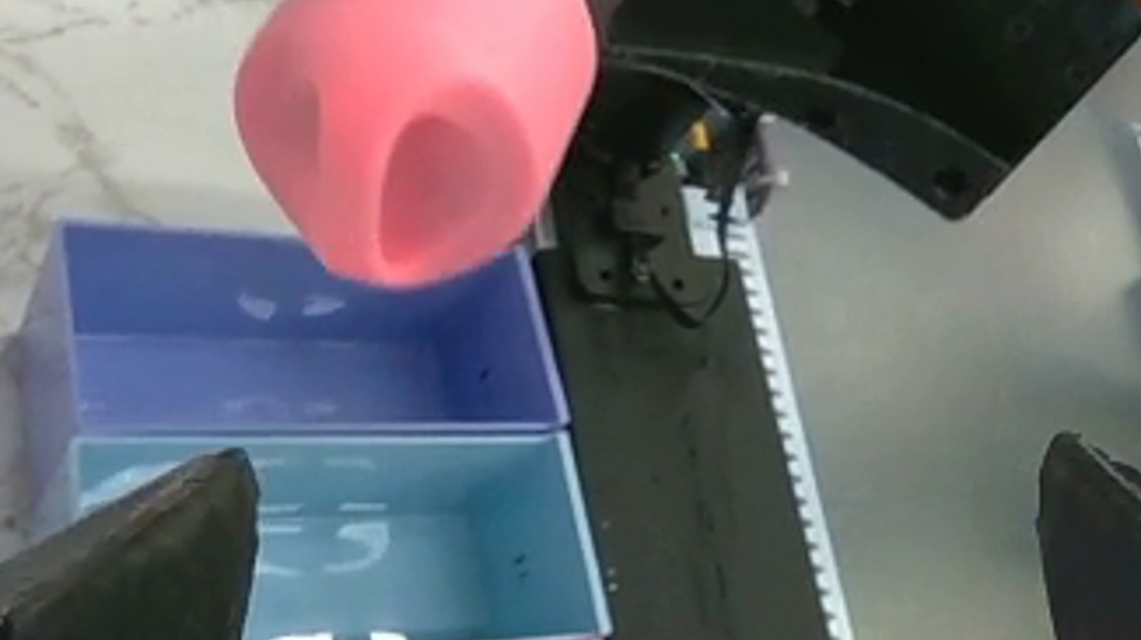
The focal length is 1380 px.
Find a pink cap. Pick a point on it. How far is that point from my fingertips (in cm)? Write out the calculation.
Where the fingertips would meet: at (638, 484), depth ≈ 14.9 cm
Pink cap: at (411, 96), depth ≈ 16.2 cm
Forward = object depth − fingertip depth = 16.2 − 14.9 = 1.3 cm
Right of the fingertips ≈ -2.7 cm
Down from the fingertips ≈ -4.4 cm
Total distance = √(forward² + right² + down²) = √(1.3² + (-2.7)² + (-4.4)²) = 5.3 cm
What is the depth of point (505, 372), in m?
0.514
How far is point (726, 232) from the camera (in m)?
0.688
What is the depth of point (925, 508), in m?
0.678
